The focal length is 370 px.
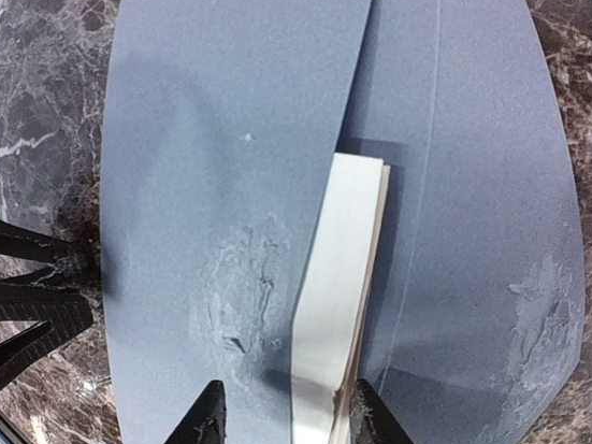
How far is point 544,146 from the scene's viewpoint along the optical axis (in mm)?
79

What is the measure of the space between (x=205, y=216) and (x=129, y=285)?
1.82 inches

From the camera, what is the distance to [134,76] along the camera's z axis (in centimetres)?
11.5

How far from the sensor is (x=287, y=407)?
0.362ft

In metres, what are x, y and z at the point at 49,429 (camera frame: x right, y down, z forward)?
(-0.166, 0.143, 0.185)

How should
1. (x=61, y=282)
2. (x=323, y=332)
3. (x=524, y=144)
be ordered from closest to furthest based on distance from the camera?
1. (x=524, y=144)
2. (x=323, y=332)
3. (x=61, y=282)

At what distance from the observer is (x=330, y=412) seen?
0.344ft

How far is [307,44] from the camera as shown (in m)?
0.094

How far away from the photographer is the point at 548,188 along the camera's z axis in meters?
0.080

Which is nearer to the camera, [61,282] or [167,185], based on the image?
[167,185]

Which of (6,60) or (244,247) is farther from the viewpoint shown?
(6,60)

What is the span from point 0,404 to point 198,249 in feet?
0.932

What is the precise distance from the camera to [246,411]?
11.6 centimetres

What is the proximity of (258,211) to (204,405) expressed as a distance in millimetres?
54

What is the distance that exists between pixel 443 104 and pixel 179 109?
0.259ft

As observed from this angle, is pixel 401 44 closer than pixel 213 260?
Yes

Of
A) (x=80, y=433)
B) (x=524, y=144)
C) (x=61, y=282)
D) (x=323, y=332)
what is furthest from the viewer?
(x=80, y=433)

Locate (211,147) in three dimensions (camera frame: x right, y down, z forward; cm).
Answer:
(-2.6, -2.2, 10.8)

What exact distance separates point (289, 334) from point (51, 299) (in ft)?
0.260

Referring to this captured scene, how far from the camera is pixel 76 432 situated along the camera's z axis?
6.70 inches

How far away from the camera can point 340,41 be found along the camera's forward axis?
0.091 m

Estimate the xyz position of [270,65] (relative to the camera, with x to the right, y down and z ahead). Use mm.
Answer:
(-7, -45, 98)

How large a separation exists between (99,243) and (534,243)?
0.150 meters
